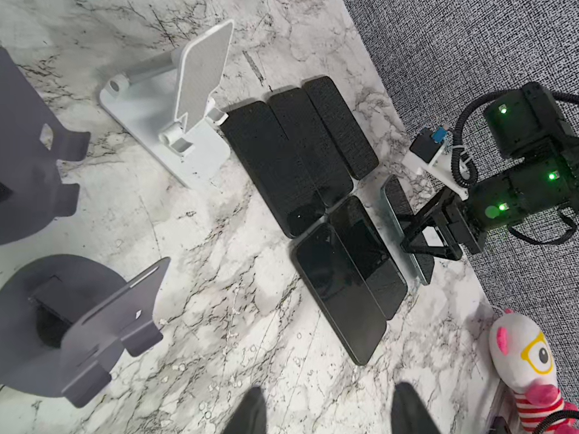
To be aimed dead at the white stand located at [156, 99], I should move in my camera view up.
Right now, the dark grey stand located at [73, 339] is 13.8 cm from the gripper tips.
The approach-axis offset between the TCP and the white stand located at [156, 99] is 27.9 cm.
Laterally, the white stand located at [156, 99] lies away from the gripper tips by 15.2 cm to the left.
